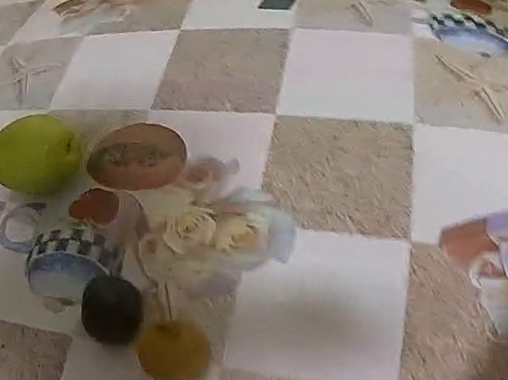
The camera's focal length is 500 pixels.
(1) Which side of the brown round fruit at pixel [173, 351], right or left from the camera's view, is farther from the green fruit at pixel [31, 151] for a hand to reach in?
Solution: right
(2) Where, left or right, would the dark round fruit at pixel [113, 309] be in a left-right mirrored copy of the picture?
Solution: right
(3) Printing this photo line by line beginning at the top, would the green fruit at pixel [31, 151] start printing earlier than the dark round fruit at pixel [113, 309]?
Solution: yes
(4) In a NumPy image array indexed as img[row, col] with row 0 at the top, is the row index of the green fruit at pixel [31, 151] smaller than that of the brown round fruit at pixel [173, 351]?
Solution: yes
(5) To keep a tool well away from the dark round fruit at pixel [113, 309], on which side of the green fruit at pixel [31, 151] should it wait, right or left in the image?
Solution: left
